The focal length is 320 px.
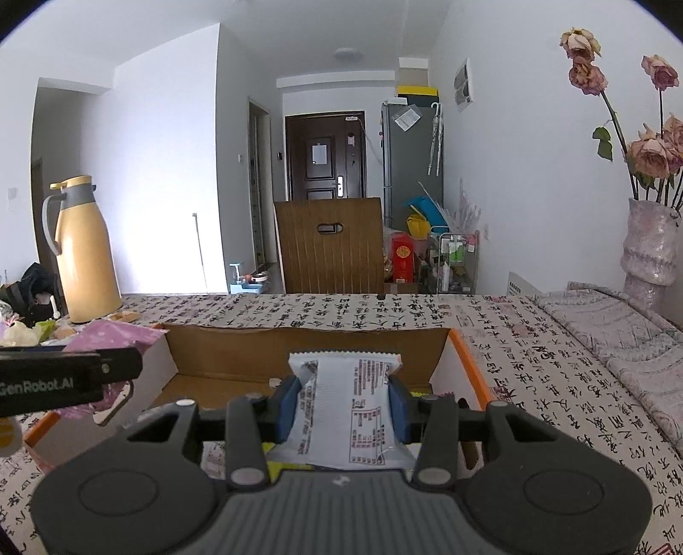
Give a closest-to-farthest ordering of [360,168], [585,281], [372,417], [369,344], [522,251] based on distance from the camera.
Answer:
[372,417] → [369,344] → [585,281] → [522,251] → [360,168]

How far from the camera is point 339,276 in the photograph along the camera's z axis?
115.2 cm

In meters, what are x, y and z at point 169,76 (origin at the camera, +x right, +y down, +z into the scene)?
(-1.616, -2.167, 2.032)

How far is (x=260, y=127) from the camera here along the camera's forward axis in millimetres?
3496

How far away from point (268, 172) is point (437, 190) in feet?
7.06

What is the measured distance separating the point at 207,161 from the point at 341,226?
1953 mm

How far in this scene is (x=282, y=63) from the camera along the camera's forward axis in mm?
3097

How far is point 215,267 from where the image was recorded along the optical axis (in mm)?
2702

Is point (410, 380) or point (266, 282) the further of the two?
point (266, 282)

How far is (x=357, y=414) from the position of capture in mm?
123

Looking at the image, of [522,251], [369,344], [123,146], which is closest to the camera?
[369,344]

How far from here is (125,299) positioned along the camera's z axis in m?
0.65

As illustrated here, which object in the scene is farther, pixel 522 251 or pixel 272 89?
pixel 272 89

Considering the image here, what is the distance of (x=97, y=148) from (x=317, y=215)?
308.5 centimetres

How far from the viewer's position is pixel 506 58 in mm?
1007

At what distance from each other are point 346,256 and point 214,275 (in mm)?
1980

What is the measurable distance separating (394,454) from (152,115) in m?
3.32

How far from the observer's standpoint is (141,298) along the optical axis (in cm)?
64.7

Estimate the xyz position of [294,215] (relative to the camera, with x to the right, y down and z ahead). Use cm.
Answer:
(-17.0, -33.1, 109.0)

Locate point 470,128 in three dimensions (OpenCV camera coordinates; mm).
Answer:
(855, -1207, 1758)

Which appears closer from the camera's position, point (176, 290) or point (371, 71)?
point (176, 290)

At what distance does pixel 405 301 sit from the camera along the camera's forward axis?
574mm

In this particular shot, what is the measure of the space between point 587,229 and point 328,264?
0.90 metres
